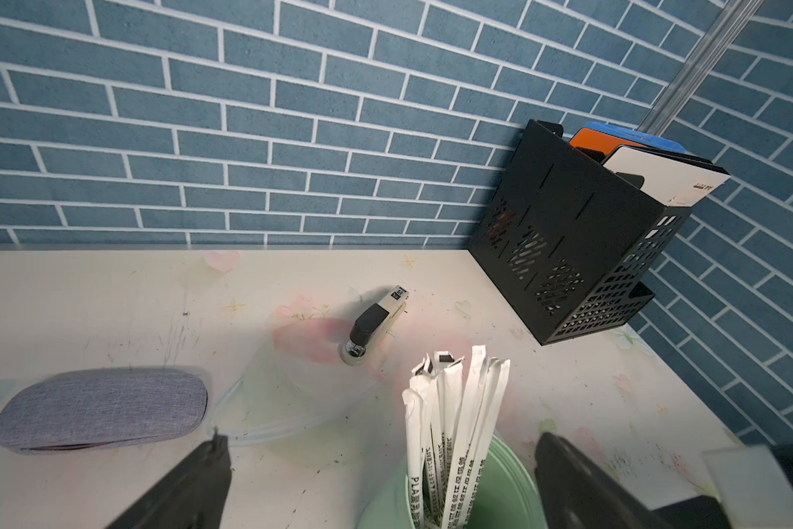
- Okay so which is closer to the fingers, the stapler seen at 374,322 or the cup seen at 516,482?
Options: the stapler | the cup
- the cup
- gripper pushed 6 centimeters where it points... still short of the grey case seen at 102,410?
Options: No | Yes
- Yes
- How much lateral travel brings the tool tip in line with the grey case seen at 102,410?
Options: right 26.3 centimeters | left 26.3 centimeters
- left 26.3 centimeters
